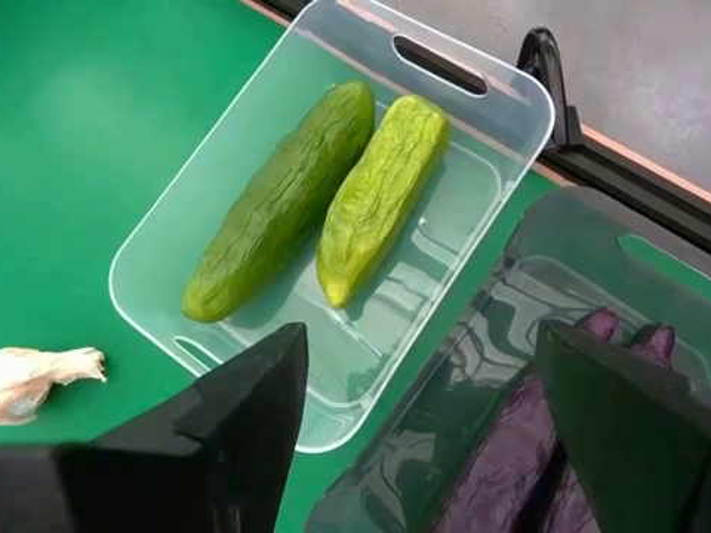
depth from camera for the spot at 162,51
355 mm
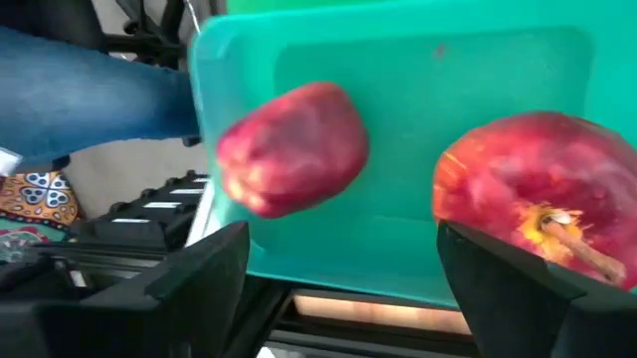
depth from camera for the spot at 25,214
1302 mm
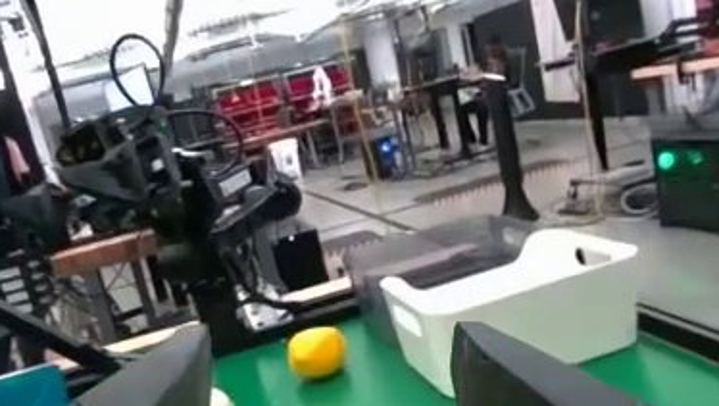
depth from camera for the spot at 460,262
801 mm
